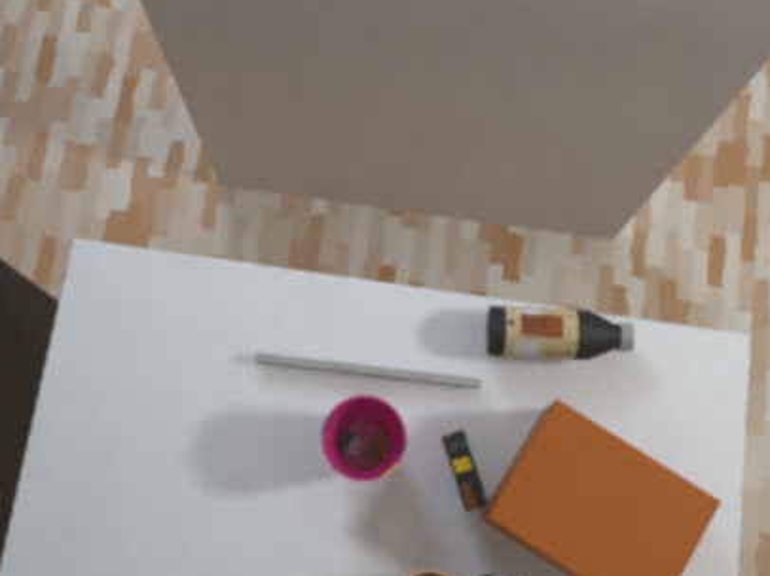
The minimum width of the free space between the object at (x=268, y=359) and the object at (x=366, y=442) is 42 mm.
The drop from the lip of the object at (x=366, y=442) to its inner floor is 81 mm.
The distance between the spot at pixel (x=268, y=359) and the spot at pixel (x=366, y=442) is 135 mm.
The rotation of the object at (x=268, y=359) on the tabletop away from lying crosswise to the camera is 6°.
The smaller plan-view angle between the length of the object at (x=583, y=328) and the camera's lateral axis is 3°.
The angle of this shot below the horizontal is 77°.
